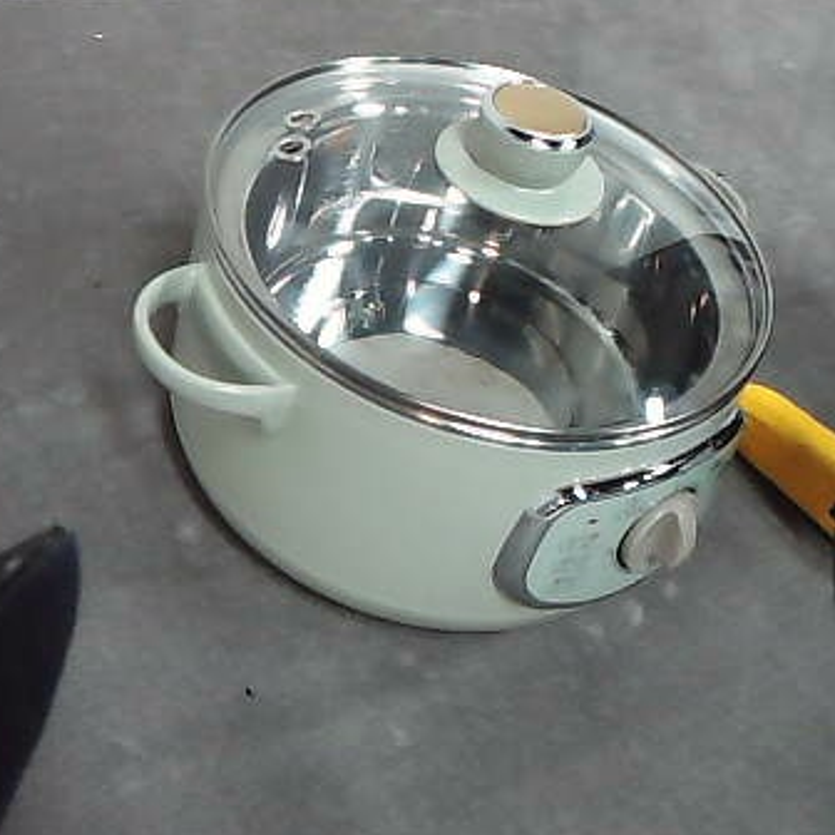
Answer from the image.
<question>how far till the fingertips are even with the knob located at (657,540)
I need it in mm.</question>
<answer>261</answer>
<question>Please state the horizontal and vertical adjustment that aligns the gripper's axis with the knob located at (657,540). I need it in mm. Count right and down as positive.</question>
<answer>[76, 155]</answer>
